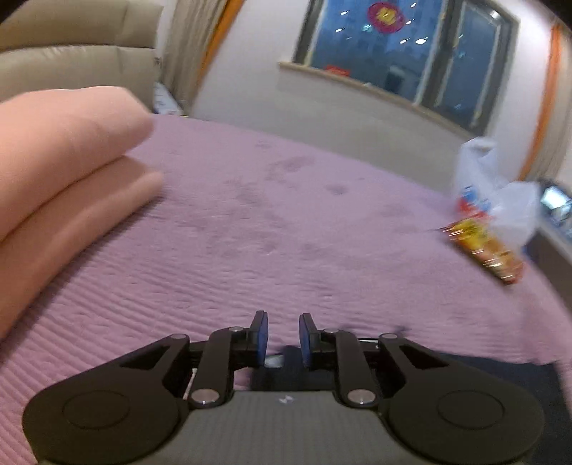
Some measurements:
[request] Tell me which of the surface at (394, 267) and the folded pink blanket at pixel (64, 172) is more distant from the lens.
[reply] The more distant is the surface at (394, 267).
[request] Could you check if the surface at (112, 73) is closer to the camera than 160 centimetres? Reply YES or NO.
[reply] YES.
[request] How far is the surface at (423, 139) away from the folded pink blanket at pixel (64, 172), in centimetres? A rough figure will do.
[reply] 183 centimetres or so.
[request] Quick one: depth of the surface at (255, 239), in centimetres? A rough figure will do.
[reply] Roughly 39 centimetres.
